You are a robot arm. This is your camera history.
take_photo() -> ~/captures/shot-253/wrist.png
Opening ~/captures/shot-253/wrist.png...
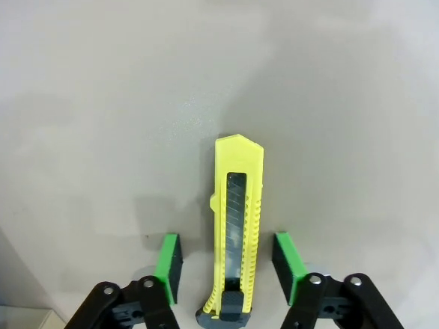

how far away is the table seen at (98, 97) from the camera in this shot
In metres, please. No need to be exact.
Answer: 0.12 metres.
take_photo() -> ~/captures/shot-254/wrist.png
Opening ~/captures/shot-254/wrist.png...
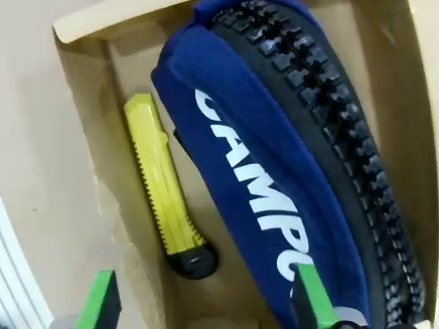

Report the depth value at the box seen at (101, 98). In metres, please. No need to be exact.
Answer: 0.22 metres.
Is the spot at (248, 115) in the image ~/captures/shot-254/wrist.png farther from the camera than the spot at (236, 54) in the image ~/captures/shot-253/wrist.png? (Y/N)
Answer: Y.
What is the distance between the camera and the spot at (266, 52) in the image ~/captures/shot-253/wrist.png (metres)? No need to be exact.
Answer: 0.11 metres.
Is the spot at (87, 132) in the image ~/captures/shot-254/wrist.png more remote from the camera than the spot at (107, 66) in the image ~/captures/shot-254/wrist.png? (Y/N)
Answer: N.
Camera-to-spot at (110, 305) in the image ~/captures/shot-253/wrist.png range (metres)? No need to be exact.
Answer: 0.10 metres.
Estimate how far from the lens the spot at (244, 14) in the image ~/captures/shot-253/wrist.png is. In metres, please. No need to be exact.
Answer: 0.11 metres.
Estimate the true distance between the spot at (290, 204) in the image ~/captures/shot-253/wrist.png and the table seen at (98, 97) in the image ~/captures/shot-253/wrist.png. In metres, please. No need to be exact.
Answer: 0.11 metres.
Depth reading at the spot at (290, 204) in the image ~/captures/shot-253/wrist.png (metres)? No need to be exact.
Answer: 0.14 metres.
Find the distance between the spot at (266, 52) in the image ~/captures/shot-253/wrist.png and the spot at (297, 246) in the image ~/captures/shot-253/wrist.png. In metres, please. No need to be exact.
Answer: 0.11 metres.
